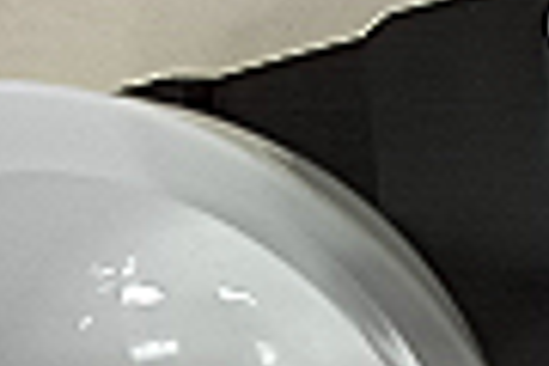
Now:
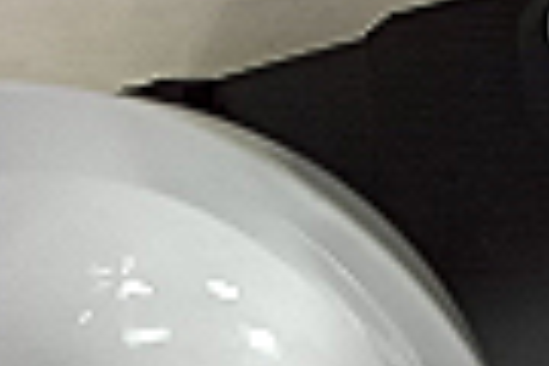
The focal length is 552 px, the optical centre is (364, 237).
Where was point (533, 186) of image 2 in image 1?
[533, 185]
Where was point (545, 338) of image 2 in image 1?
[546, 337]
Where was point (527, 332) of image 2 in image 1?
[527, 331]
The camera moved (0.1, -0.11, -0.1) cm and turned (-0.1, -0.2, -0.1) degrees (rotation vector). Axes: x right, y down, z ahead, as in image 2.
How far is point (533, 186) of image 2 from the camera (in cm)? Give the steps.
In image 1: (533, 185)
Lens distortion: small
With the camera's turn undone = (533, 185) rotated by (0.1, 0.2, 0.1) degrees = (535, 184)
Shift in x = 535 - 533 = 2 px, too small to triangulate
Depth by eye ≈ 39.2 cm
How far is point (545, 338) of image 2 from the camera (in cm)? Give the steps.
In image 1: (546, 337)
Lens distortion: small
With the camera's turn undone = (546, 337) rotated by (0.1, 0.2, 0.1) degrees = (548, 336)
Shift in x = 548 - 545 = 3 px, too small to triangulate
Depth by eye ≈ 37.6 cm
